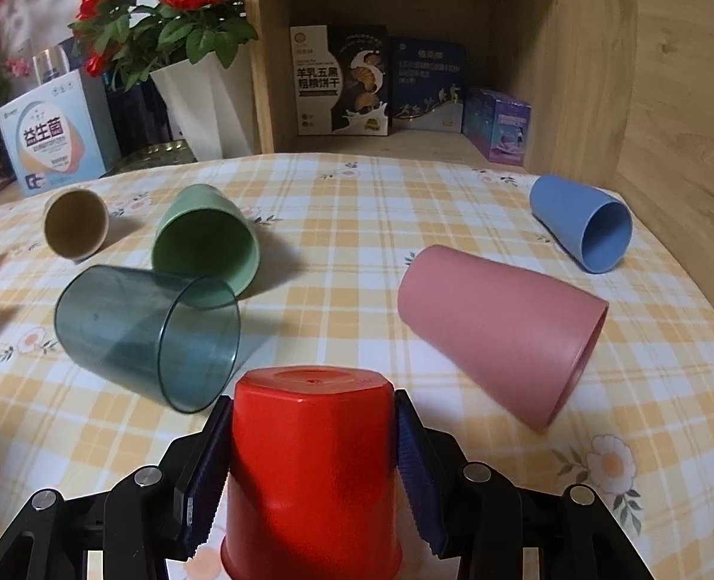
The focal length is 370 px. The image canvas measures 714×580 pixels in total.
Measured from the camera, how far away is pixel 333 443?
8.7cm

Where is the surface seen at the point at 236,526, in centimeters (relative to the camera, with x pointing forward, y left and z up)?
(8.3, 3.2, -6.6)

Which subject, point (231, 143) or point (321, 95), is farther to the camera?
point (321, 95)

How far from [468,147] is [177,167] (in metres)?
0.51

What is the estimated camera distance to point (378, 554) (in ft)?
0.27

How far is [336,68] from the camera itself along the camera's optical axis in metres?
0.58

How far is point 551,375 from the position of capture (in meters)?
0.14

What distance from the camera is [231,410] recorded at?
10.0 cm

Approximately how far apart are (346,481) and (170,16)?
1.665 feet

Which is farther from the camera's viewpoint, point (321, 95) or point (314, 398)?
point (321, 95)

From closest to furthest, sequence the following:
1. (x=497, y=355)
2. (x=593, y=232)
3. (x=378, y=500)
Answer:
(x=378, y=500), (x=497, y=355), (x=593, y=232)

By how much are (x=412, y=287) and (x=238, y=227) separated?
0.13 m

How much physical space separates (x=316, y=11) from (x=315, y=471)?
82.9 centimetres

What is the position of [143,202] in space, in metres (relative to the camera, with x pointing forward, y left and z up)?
(0.391, 0.259, 0.114)

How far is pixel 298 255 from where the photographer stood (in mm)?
293

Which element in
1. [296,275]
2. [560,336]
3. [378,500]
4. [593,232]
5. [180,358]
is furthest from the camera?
[593,232]

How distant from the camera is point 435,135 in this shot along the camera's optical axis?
0.69 meters

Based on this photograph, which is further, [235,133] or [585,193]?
[235,133]

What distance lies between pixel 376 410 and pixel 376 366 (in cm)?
10.9

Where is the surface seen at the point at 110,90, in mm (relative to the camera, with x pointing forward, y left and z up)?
(545, 483, 426)

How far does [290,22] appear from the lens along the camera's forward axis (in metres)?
0.54

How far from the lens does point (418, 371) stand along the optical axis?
0.670 ft

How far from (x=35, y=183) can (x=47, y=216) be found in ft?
1.78
